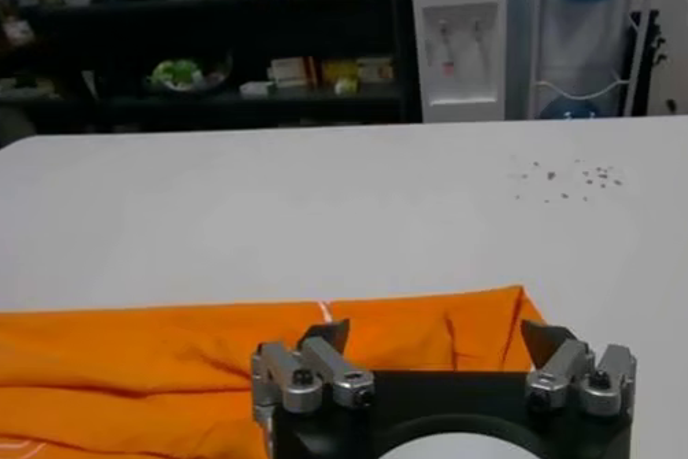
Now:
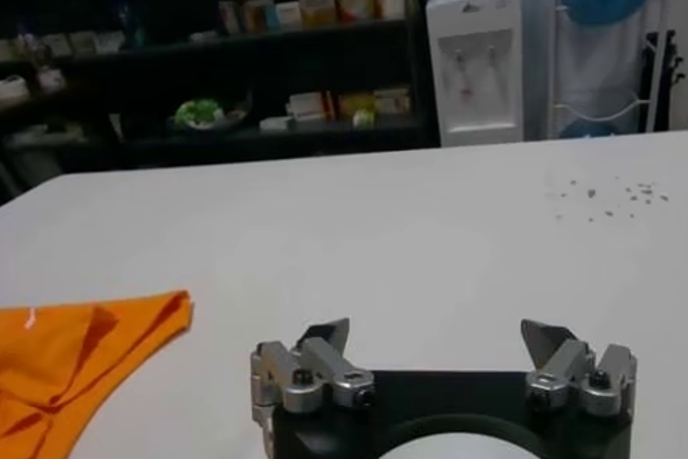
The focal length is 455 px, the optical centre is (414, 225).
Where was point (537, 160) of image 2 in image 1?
[505, 141]
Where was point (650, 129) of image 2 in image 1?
[628, 110]
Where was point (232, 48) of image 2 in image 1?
[211, 7]
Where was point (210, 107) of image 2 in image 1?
[188, 68]
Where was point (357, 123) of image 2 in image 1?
[339, 92]
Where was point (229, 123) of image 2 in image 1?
[208, 86]
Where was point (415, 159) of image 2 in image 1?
[388, 134]
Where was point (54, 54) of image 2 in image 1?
[20, 3]
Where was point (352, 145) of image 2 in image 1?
[334, 114]
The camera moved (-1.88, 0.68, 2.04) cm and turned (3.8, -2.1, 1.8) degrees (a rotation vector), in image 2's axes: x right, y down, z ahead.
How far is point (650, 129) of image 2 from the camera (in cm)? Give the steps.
In image 1: (628, 110)
Lens distortion: small
Without the rotation = (628, 110) rotated by (-3.8, 2.1, -1.8) degrees = (642, 133)
Shift in x = 642 − 650 = -8 px, too small to triangulate
Estimated depth ≈ 153.7 cm
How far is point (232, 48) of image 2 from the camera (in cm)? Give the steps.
In image 1: (211, 7)
Lens distortion: small
Without the rotation = (211, 7) rotated by (-3.8, 2.1, -1.8) degrees = (230, 52)
Shift in y = 52 − 48 = 4 px, too small to triangulate
Estimated depth ≈ 198.1 cm
